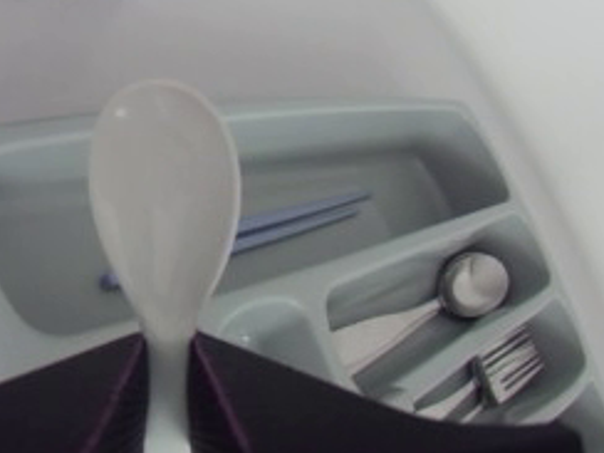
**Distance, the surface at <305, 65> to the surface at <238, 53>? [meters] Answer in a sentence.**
The distance of the surface at <305, 65> from the surface at <238, 53> is about 0.063 m.

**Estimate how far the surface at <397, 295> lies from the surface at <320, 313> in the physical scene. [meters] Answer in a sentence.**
The estimated distance from the surface at <397, 295> to the surface at <320, 313> is 0.122 m.

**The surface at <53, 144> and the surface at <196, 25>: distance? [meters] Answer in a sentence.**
The surface at <53, 144> and the surface at <196, 25> sit about 0.186 m from each other.

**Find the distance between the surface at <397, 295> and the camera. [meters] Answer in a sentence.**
The surface at <397, 295> sits 0.336 m from the camera.

